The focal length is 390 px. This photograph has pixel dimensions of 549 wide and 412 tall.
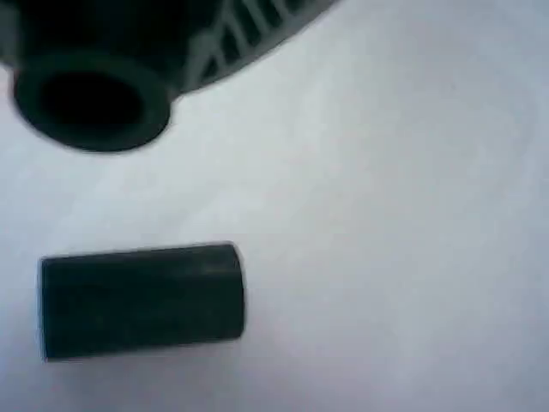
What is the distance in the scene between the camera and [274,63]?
175mm

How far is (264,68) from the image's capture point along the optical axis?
0.578 feet
